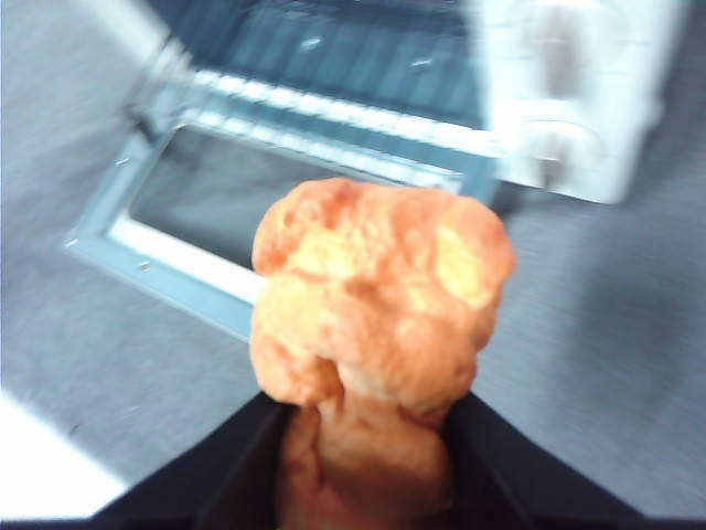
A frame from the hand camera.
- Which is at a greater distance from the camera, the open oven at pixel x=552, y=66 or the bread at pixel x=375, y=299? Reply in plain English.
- Comparing the bread at pixel x=375, y=299 and the open oven at pixel x=552, y=66, the more distant object is the open oven.
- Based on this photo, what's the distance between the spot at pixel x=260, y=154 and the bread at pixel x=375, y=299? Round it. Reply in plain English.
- A string stretched from the spot at pixel x=260, y=154 to the bread at pixel x=375, y=299 would measure 0.36 m.
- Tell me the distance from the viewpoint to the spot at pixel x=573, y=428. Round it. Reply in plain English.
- The spot at pixel x=573, y=428 is at a depth of 0.28 m.
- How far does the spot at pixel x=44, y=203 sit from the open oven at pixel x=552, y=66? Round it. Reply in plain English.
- The vector from the open oven at pixel x=552, y=66 to the spot at pixel x=44, y=203 has a length of 0.48 m.
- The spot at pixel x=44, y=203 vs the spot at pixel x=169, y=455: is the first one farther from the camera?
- yes
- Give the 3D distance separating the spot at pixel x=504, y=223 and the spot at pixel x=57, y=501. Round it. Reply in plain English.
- The direct distance between the spot at pixel x=504, y=223 and the spot at pixel x=57, y=501 works out to 0.37 m.
